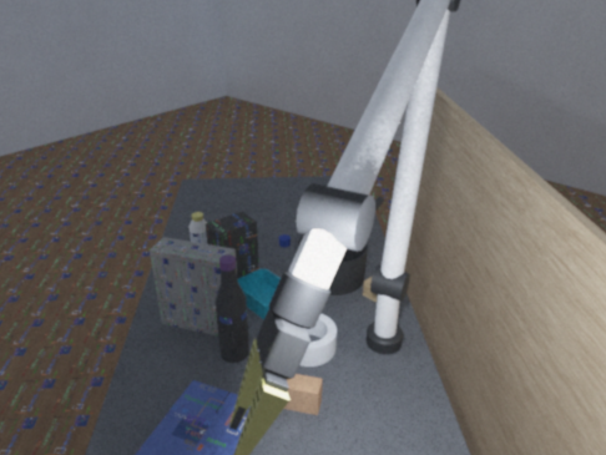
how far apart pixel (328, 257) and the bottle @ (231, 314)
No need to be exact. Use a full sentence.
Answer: Between pixel (328, 257) and the bottle @ (231, 314), the distance is 52cm.
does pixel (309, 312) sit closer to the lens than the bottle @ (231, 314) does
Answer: yes
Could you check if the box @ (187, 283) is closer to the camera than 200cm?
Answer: yes
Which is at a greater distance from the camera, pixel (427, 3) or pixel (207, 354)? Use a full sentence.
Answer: Between pixel (427, 3) and pixel (207, 354), the more distant from the lens is pixel (207, 354).
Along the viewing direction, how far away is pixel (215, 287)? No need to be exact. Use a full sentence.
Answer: The estimated depth of pixel (215, 287) from the camera is 103cm.
